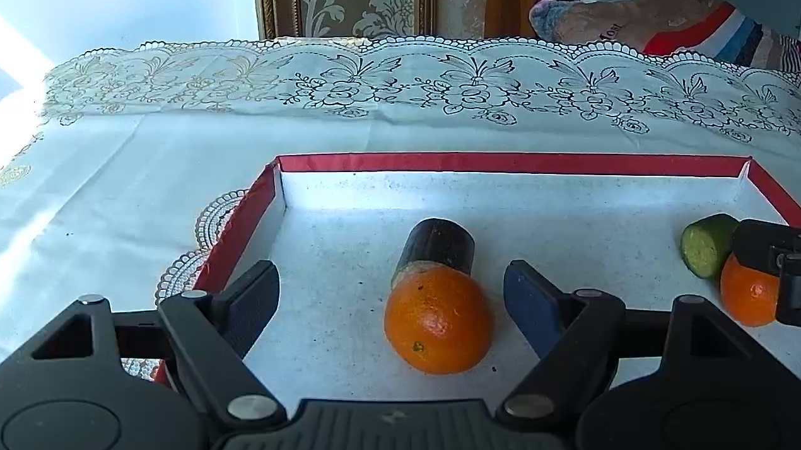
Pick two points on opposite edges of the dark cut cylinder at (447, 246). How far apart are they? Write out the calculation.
True size ≈ 3.2 cm
Edge pixels: (403, 248), (474, 245)
Apparent size = √((474 − 403)² + (248 − 245)²) = 71 px
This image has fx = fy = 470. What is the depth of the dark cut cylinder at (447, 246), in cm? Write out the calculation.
Distance from the camera = focal length × true size ÷ apparent size = 470 × 3.2 ÷ 71 = 21.2 cm
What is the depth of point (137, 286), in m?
0.215
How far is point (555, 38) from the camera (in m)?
1.018
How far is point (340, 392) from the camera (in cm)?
17.0
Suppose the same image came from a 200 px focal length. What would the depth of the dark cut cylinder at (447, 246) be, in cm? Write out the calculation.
Distance from the camera = focal length × true size ÷ apparent size = 200 × 3.2 ÷ 71 = 9.0 cm
